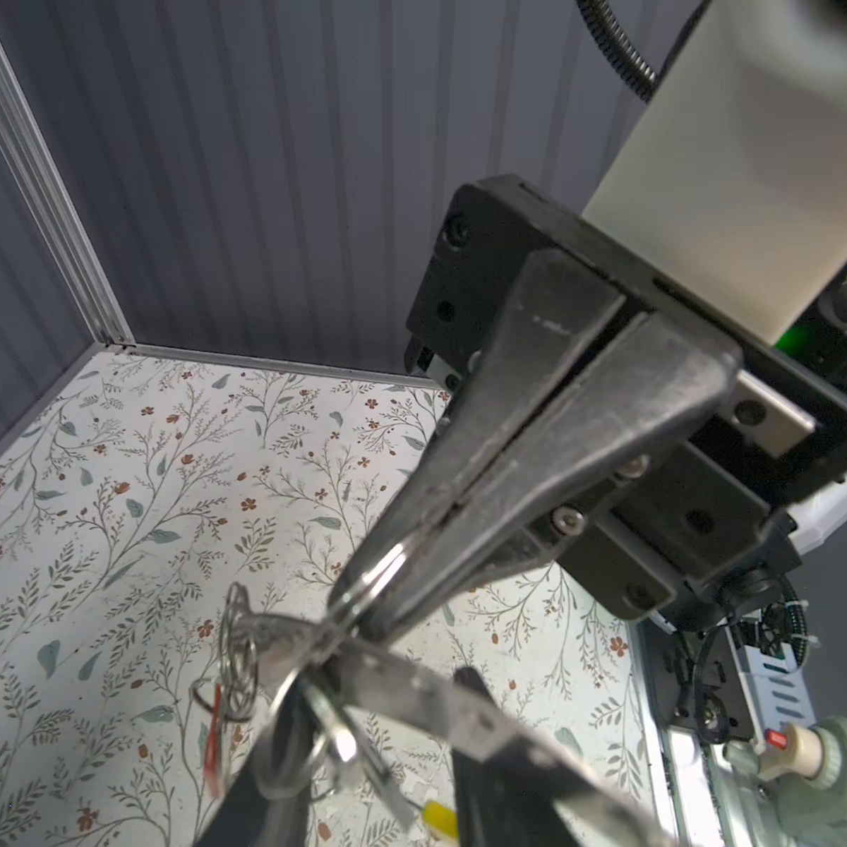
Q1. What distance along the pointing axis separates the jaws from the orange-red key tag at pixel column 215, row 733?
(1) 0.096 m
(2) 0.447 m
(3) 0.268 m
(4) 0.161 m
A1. (4)

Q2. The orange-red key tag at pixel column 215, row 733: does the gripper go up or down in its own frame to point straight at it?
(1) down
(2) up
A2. (1)

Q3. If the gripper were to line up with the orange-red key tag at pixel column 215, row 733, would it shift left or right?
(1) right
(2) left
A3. (2)

